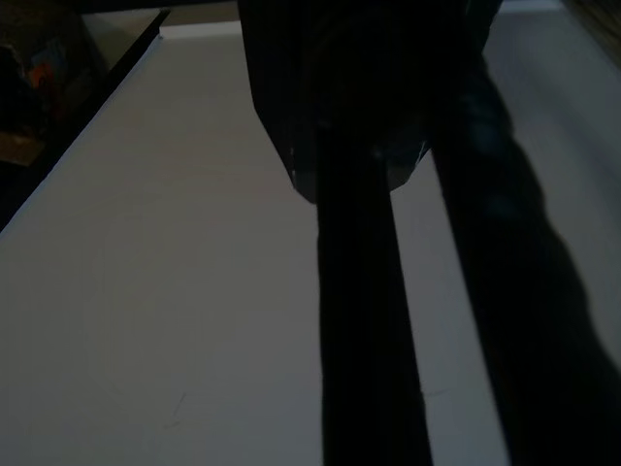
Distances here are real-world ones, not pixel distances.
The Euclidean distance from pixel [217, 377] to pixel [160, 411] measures 1.4 inches.
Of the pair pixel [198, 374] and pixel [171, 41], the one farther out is pixel [171, 41].
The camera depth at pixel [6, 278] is 11.0 inches.
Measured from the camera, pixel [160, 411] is 8.6 inches away.
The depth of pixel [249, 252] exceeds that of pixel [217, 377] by 2.0 inches.
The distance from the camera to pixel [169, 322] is 9.9 inches.
